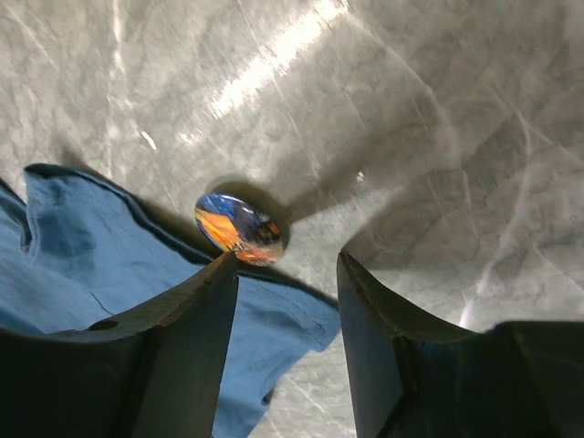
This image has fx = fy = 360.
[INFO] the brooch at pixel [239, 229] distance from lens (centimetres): 15.2
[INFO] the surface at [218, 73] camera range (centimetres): 12.1
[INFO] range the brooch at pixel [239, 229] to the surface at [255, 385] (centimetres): 14.6
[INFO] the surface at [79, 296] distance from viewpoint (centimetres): 28.4
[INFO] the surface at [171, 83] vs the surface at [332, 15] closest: surface at [332, 15]
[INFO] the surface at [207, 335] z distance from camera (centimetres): 10.1
